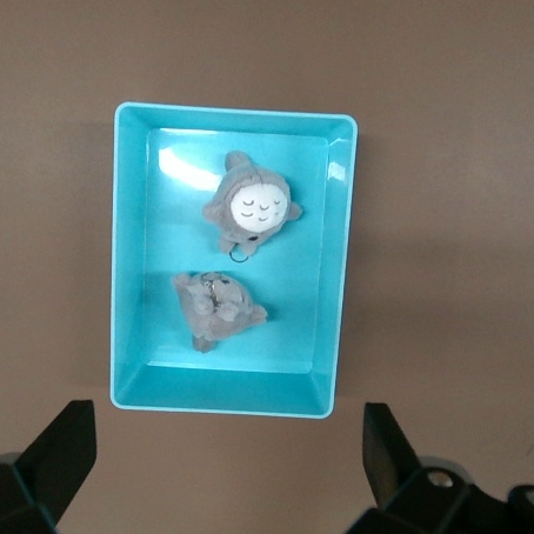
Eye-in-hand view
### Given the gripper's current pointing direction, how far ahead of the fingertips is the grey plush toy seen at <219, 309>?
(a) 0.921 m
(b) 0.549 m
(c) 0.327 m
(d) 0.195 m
c

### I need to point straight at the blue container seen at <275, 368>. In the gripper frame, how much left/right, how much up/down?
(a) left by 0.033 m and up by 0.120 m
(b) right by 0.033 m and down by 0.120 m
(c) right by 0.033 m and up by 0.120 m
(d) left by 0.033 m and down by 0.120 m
b

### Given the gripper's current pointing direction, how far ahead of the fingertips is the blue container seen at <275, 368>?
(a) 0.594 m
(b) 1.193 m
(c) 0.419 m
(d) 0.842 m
c

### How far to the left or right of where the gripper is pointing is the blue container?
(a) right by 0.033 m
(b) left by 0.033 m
a

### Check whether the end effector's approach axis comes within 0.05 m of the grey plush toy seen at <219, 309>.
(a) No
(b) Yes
b

